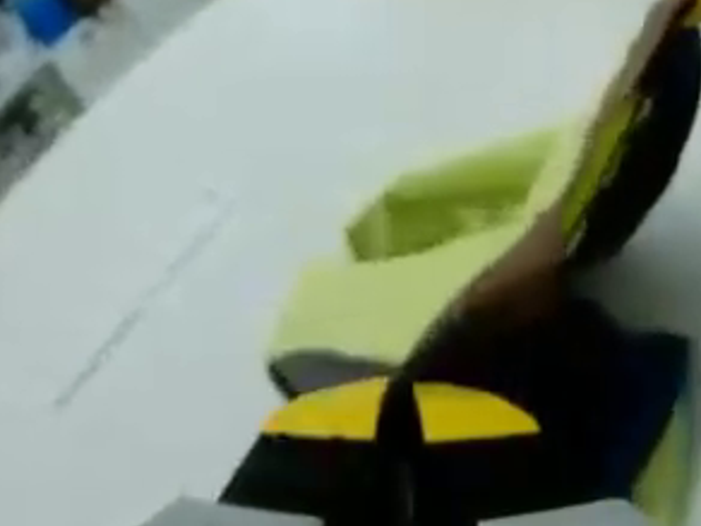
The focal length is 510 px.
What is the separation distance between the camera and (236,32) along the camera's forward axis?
29.62 inches

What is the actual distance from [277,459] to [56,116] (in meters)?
4.37

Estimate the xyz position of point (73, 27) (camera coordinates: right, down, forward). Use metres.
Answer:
(-1.279, -0.981, 1.868)

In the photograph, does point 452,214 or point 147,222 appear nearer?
point 452,214

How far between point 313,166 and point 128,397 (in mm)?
251

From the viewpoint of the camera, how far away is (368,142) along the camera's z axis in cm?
42.4

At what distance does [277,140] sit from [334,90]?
80 millimetres

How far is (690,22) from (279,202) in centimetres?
34.0

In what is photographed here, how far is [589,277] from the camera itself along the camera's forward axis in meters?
0.27

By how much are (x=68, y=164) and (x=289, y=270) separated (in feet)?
1.88

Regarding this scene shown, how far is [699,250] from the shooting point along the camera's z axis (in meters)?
0.24

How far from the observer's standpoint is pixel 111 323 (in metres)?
0.43

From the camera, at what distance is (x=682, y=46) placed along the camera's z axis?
166 millimetres

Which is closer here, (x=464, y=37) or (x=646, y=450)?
(x=646, y=450)

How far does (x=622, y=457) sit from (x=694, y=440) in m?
0.04

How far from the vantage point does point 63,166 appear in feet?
2.44

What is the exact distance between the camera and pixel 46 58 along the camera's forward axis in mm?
1763

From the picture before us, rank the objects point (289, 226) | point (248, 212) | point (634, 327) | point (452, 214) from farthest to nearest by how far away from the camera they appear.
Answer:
1. point (248, 212)
2. point (289, 226)
3. point (452, 214)
4. point (634, 327)

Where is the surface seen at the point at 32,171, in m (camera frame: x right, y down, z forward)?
(-0.604, -0.141, 0.817)

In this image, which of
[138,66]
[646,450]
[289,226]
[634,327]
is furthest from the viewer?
[138,66]

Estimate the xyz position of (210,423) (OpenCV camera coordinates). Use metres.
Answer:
(-0.094, 0.110, 0.322)

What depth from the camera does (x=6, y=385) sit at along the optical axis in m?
0.45

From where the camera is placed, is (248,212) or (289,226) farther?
(248,212)
